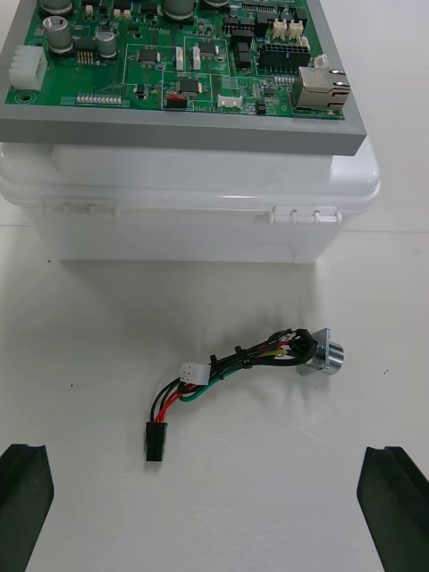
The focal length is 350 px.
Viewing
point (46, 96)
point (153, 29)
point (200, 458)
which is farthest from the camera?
point (200, 458)

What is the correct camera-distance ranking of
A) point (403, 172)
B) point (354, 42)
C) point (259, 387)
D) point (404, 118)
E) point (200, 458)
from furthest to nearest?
point (354, 42)
point (404, 118)
point (403, 172)
point (259, 387)
point (200, 458)

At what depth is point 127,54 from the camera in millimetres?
193

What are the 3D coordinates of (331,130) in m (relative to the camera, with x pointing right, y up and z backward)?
(0.063, 0.081, -0.181)

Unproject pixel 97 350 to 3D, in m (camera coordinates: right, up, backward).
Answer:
(-0.088, -0.050, -0.276)

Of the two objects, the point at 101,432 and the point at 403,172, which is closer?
the point at 101,432

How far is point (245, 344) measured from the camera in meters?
0.290

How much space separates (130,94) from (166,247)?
128 millimetres

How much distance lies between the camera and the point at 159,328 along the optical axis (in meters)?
0.289

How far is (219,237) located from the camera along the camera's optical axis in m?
0.274

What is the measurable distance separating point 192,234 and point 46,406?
16.6 centimetres

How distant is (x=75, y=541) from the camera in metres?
0.222

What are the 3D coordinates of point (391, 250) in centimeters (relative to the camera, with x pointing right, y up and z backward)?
(18.0, 3.6, -34.5)

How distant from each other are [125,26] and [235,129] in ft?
0.333

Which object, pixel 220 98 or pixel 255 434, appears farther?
pixel 255 434

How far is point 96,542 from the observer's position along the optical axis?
0.223 meters

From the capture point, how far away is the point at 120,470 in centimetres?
24.2

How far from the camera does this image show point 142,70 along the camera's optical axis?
188 millimetres

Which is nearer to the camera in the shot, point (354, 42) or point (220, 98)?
point (220, 98)

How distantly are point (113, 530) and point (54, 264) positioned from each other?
0.207 metres

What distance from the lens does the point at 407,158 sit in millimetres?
409

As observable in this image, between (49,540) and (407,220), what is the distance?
412mm

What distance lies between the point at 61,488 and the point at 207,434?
0.105m
